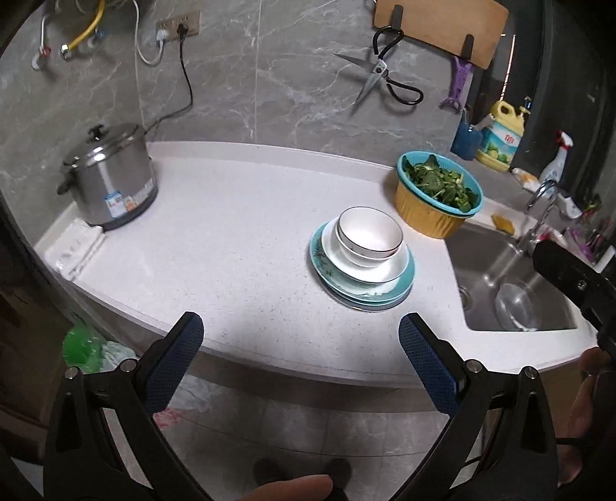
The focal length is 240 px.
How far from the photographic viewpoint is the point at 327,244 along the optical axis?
43.4 centimetres

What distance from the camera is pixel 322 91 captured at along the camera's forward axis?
583mm

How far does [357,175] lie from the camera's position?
2.469 ft

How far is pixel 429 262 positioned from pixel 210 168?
0.714 metres

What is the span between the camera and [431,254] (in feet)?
1.758

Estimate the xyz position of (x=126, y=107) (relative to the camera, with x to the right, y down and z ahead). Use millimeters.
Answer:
(-708, -565, 636)

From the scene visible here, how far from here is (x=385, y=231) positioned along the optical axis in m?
0.424

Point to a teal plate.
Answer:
[397, 293]

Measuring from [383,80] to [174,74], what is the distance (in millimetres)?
670

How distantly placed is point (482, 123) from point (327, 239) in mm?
663

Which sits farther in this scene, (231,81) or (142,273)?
(231,81)

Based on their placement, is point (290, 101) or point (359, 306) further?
point (290, 101)

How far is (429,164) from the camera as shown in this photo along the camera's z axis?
21.60 inches

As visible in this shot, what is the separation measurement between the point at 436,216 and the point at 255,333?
0.503m

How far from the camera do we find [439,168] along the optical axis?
0.535 m

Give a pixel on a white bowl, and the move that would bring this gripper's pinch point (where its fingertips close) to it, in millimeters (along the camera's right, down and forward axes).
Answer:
[369, 236], offset (122, -56, 288)

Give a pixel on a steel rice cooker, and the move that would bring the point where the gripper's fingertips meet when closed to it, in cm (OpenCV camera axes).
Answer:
(109, 177), offset (-44.9, -19.9, 27.4)

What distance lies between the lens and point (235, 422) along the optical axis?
35.65 inches

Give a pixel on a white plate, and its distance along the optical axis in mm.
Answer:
(389, 269), 422 mm

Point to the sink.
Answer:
(512, 285)

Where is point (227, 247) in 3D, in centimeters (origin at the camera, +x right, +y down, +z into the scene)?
(-15.9, -0.1, 49.4)
